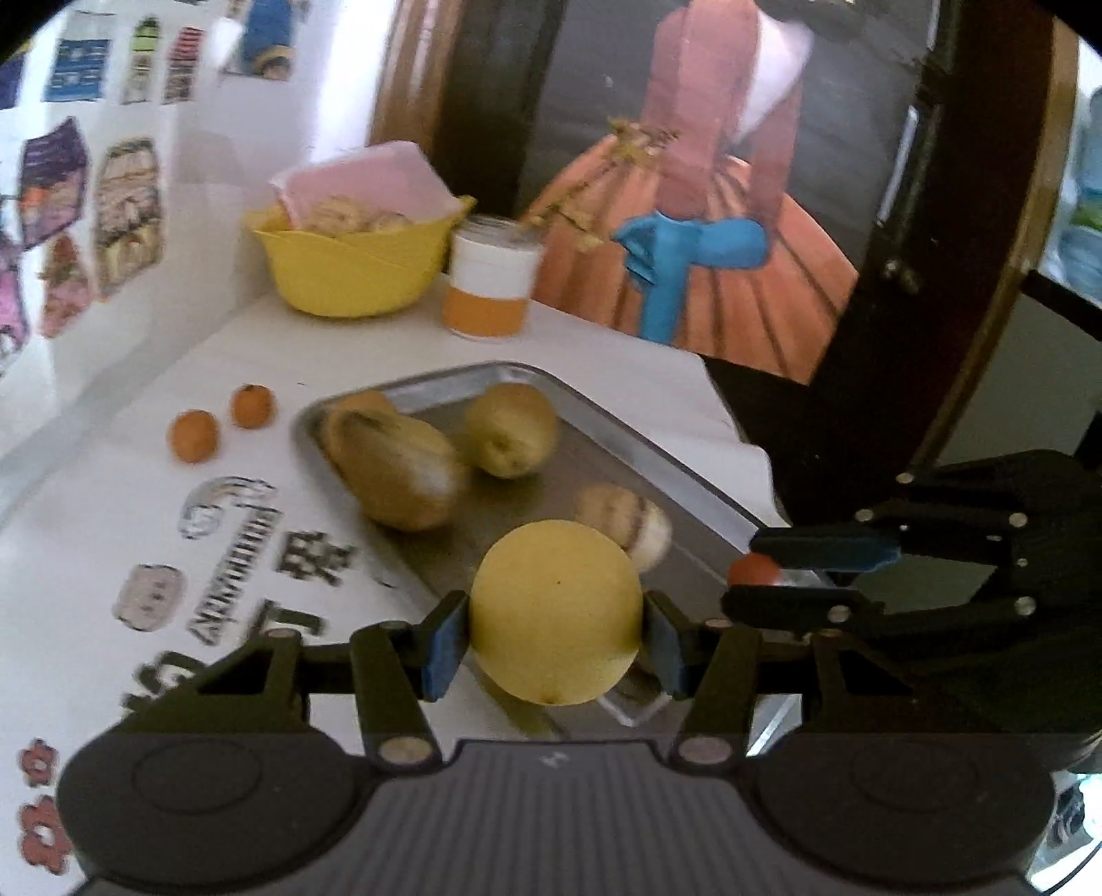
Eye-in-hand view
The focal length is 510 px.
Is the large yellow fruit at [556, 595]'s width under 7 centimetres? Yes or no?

Yes

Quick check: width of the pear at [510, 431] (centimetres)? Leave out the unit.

5.2

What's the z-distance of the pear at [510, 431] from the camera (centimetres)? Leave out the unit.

27.1

